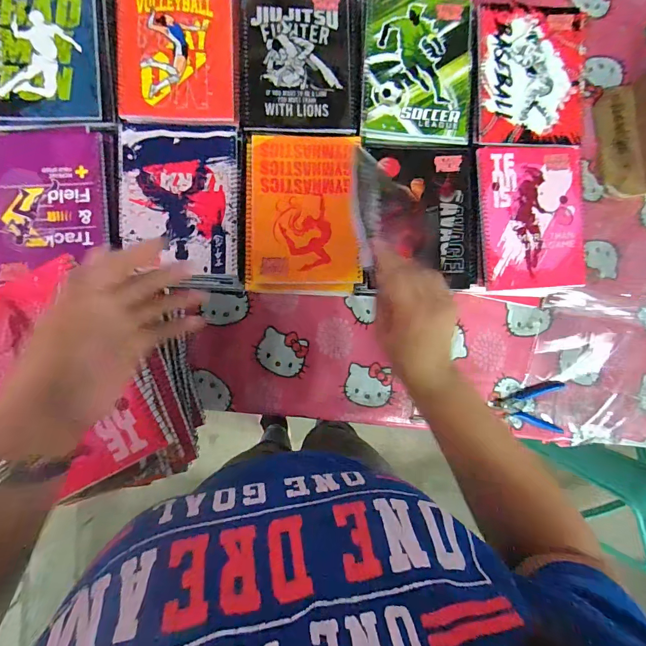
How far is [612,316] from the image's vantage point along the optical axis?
64.3 centimetres

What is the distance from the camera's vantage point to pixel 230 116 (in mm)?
512

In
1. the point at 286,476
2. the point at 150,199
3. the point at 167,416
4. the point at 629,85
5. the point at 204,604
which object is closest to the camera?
the point at 204,604

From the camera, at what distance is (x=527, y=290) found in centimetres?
54.2

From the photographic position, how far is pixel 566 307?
0.63 metres

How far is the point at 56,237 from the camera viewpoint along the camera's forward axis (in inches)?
19.48

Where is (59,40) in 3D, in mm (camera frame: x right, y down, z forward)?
(-346, -370, 498)

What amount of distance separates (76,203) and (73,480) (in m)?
0.35

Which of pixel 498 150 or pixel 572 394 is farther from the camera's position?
pixel 572 394

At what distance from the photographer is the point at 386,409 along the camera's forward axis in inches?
25.08

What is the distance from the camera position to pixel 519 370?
64.6 centimetres

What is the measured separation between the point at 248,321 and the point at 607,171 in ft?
2.19

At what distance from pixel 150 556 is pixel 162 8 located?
630mm

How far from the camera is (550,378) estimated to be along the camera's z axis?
0.65 m

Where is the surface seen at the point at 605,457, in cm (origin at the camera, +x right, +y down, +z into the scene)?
(69.1, 33.0, 92.9)

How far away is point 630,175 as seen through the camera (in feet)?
2.10

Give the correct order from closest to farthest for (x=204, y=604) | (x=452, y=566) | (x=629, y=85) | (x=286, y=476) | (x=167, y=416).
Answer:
(x=204, y=604)
(x=452, y=566)
(x=286, y=476)
(x=167, y=416)
(x=629, y=85)

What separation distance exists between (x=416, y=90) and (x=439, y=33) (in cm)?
8.7

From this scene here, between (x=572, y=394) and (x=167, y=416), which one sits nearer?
(x=167, y=416)

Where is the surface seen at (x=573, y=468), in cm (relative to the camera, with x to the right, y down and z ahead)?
(66.5, 38.7, 100.6)

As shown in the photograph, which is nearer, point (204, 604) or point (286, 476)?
point (204, 604)

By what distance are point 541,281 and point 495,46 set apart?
33.4cm

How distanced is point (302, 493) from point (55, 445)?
6.95 inches
